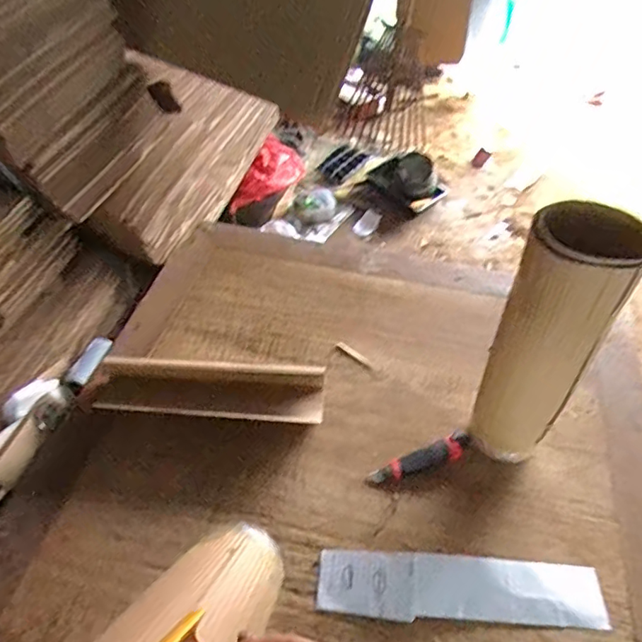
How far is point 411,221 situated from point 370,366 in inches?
48.84

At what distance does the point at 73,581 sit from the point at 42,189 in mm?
577

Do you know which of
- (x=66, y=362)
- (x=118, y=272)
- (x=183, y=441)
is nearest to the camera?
(x=183, y=441)

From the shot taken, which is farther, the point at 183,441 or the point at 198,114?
the point at 198,114

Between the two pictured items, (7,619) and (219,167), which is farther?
(219,167)

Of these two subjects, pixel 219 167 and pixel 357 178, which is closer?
pixel 219 167

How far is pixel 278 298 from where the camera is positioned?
3.503ft

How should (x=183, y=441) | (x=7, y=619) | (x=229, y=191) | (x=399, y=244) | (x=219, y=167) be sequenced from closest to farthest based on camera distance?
(x=7, y=619)
(x=183, y=441)
(x=219, y=167)
(x=229, y=191)
(x=399, y=244)

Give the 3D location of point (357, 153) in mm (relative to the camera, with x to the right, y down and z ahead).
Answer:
(152, -700, 2178)

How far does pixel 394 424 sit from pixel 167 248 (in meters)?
0.588

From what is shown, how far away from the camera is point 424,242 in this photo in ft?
6.629

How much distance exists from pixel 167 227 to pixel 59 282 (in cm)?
23.8

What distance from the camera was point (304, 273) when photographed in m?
1.098

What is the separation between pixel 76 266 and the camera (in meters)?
0.945

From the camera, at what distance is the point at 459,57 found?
7.685ft

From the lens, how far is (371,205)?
2.085 meters

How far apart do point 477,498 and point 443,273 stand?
0.509 meters

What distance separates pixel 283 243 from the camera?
1144 millimetres

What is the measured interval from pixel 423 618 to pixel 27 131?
0.874 meters

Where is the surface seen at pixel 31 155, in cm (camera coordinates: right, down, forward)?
(-43.1, -24.7, 77.4)

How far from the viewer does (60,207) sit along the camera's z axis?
0.854m

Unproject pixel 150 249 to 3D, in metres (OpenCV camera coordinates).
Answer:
(-0.346, -0.146, 1.060)

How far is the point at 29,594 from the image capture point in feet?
2.215
